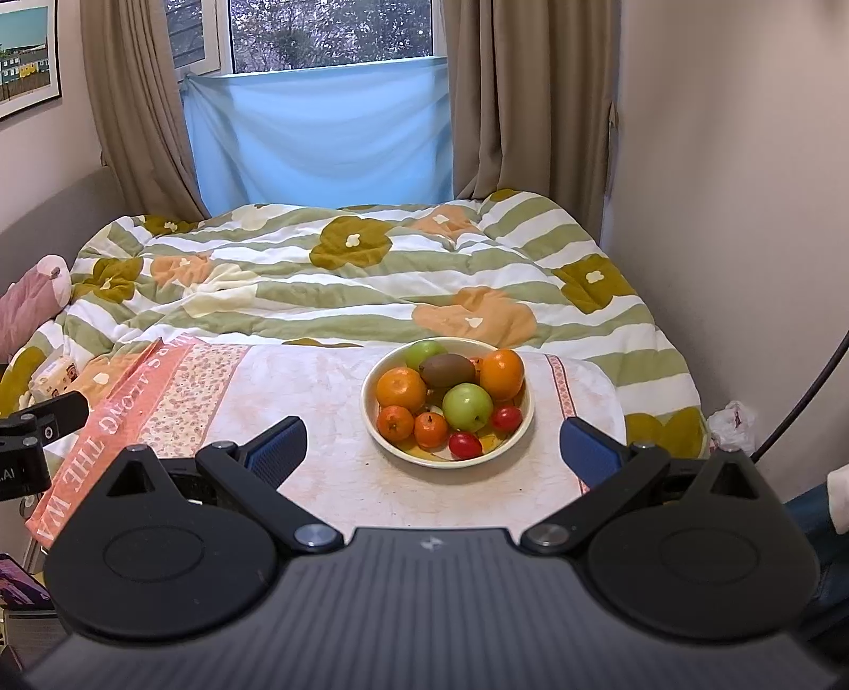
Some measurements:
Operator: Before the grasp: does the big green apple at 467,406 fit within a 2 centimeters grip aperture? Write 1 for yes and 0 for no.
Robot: 0
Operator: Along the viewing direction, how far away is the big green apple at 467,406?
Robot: Depth: 42.0 centimeters.
